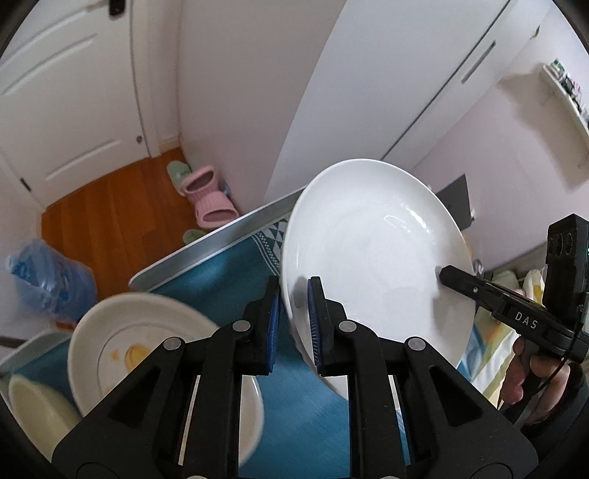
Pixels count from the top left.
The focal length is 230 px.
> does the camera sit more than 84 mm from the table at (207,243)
yep
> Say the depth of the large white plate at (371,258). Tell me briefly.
Maybe 165 mm.
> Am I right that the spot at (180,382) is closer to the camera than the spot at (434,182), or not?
yep
